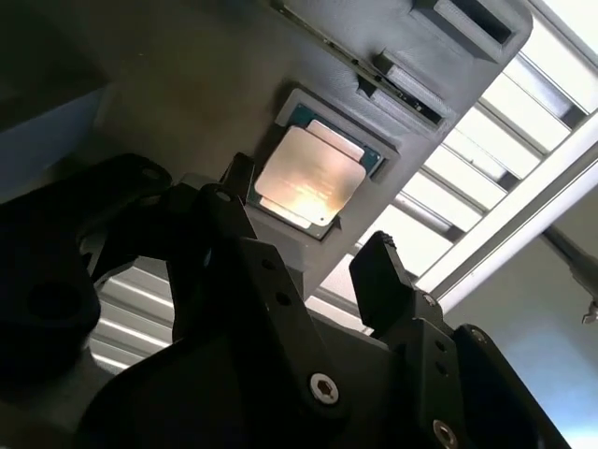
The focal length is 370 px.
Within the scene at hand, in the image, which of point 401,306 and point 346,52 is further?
point 346,52

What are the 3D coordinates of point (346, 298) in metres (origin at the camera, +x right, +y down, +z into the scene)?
(0.031, 0.049, 0.241)

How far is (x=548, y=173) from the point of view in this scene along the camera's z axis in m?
0.19

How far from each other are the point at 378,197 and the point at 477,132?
0.06m

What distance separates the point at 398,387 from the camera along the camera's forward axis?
80 millimetres

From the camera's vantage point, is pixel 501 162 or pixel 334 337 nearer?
pixel 334 337

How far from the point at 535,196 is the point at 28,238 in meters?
0.23

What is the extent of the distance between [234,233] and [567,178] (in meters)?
0.19

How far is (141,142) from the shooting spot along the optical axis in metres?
0.18

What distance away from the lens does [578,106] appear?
17.6 cm

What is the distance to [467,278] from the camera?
0.754ft

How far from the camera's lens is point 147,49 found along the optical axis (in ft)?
0.51

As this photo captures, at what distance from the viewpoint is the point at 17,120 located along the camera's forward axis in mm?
111

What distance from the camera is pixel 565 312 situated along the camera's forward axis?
4.796ft

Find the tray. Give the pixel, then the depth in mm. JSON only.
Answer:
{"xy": [188, 76], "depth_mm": 161}

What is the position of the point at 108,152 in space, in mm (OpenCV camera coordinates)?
(-92, -34, 178)

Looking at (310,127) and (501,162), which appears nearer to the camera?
(310,127)

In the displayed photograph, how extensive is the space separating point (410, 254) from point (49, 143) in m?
0.19
